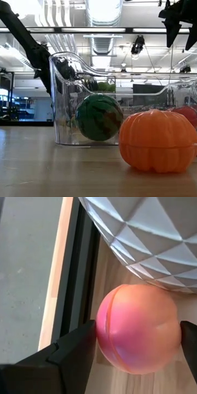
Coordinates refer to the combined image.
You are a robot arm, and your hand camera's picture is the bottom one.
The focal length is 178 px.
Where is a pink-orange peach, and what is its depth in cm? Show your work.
Location: (137, 328)
Edges: (138, 284), (138, 374)
Size in pixels = 374 - 284 = 90 px
Actual size ≈ 5.1 cm
Distance = focal length * actual size / size in pixels = 178 * 5.1 / 90 = 10.1 cm
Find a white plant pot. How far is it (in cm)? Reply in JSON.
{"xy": [191, 240], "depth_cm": 5.3}
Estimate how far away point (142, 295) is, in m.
0.101
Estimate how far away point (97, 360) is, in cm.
13.4
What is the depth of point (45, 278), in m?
1.113
